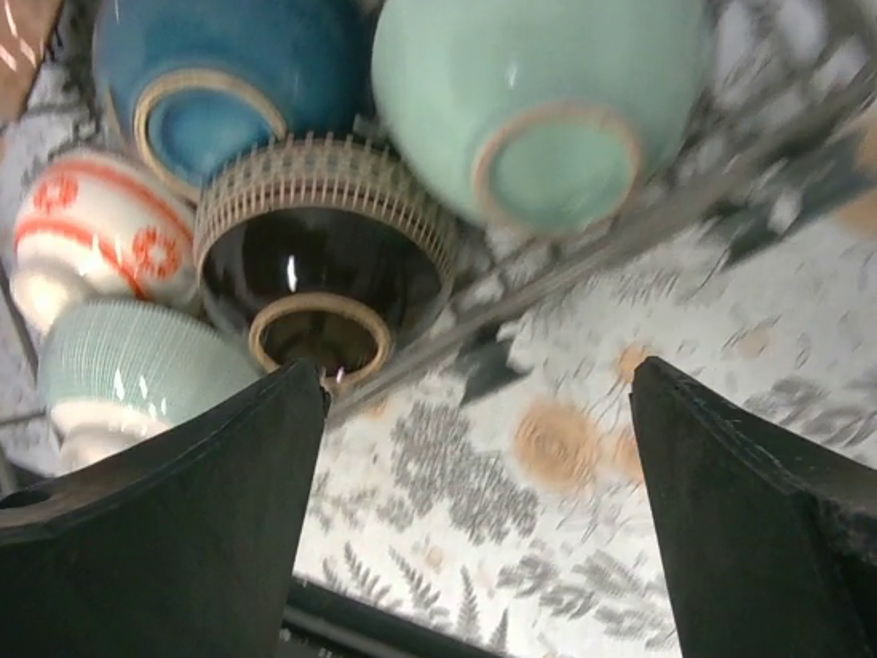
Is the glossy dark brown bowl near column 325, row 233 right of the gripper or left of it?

left

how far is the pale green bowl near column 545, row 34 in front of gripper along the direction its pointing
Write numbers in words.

nine centimetres

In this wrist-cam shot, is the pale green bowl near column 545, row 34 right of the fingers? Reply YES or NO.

YES

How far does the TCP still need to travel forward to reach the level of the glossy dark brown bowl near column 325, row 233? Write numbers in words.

eight centimetres

